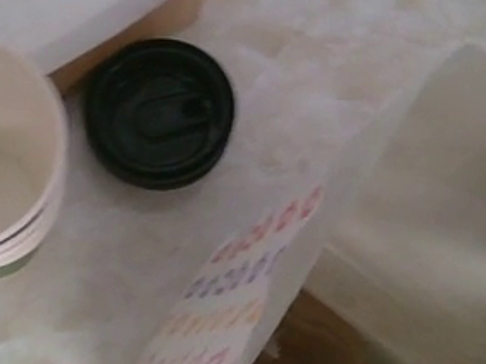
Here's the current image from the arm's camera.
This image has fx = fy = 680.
If the two vertical halves of the frame changed places, would the black lid be found to the left of the centre line? No.
Does the left half of the photo contain more or less of the black lid than the right half? More.
